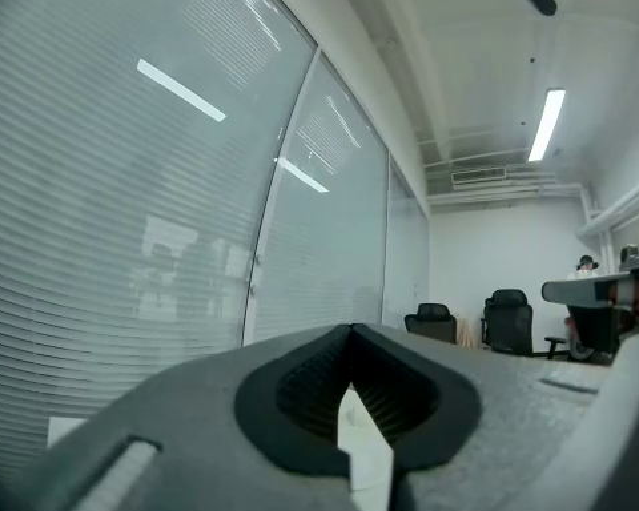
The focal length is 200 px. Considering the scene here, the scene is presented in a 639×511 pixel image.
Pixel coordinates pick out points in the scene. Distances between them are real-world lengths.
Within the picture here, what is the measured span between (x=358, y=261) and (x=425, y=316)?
110.3 cm

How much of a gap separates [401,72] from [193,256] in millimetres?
2706

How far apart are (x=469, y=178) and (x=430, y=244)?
1.333m

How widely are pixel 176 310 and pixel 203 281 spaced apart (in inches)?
4.02

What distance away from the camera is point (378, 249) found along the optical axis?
4.563 ft

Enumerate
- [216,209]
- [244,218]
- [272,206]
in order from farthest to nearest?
[272,206]
[244,218]
[216,209]

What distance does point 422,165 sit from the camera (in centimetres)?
288.5

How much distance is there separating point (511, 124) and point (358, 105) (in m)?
2.500

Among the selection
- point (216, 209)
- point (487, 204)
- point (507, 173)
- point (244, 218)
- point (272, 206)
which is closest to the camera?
point (216, 209)

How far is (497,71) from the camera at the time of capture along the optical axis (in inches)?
43.30

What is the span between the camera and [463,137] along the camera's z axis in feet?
7.208

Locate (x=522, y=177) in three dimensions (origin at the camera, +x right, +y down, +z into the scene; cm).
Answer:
(325.8, -118.9, 210.5)

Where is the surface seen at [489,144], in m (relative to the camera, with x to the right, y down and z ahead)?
(2.576, -1.674, 2.123)

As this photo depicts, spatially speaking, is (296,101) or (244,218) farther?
(296,101)

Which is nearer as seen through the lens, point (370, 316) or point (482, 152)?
point (370, 316)

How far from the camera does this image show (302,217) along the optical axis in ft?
2.642

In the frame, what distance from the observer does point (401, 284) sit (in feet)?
5.908

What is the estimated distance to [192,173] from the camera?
0.477m

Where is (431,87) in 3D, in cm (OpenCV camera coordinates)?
(122.8, -191.0, 157.7)

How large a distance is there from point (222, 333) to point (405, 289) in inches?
69.29

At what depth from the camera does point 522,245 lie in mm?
2339

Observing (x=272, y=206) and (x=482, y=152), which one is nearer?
(x=272, y=206)

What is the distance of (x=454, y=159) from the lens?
2.641 metres
